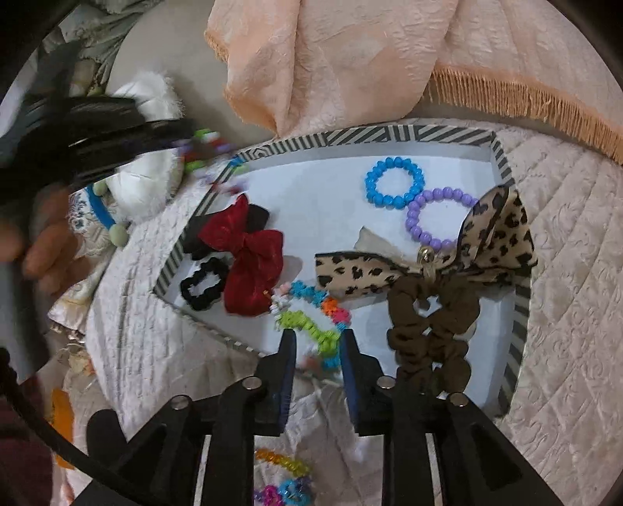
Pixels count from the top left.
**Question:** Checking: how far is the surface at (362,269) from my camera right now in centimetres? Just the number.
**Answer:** 14.9

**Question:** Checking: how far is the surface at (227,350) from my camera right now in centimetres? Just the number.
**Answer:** 19.9

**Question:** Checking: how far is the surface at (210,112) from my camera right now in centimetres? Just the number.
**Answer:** 39.8

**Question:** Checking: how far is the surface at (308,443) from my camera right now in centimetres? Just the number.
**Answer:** 13.4

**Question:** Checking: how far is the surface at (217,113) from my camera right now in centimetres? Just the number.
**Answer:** 40.0

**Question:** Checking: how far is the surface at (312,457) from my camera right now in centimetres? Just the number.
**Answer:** 12.7

